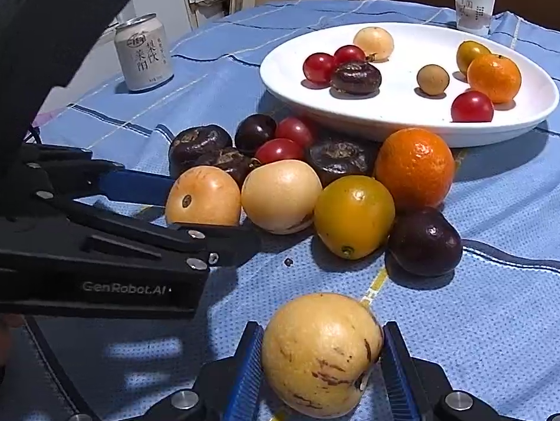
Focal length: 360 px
### At what distance from the camera does the speckled yellow fruit at 322,355 appear? No need to be exact. Reply in plain English.
The speckled yellow fruit at 322,355 is at a depth of 101 mm.

### What's the speckled yellow fruit at 322,355's width? No need to be exact. Reply in plain English.
The estimated width of the speckled yellow fruit at 322,355 is 35 mm.

